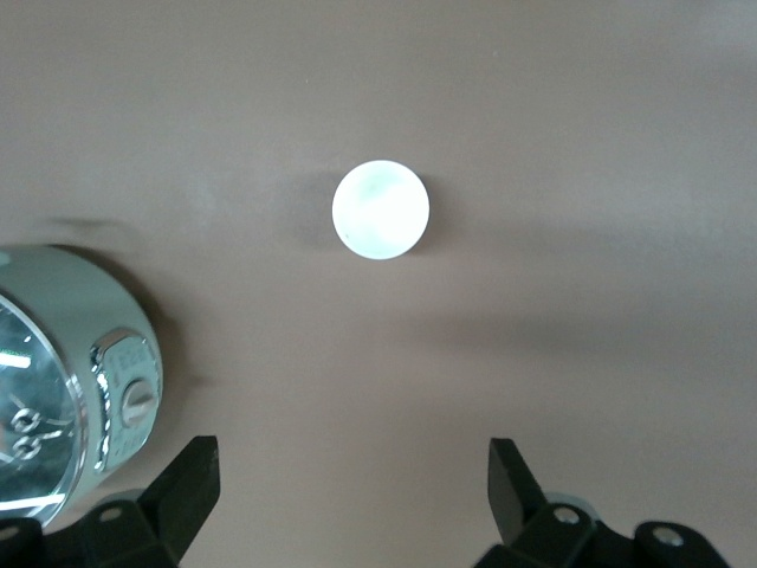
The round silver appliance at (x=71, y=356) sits twenty-nine centimetres from the gripper's fingertips.
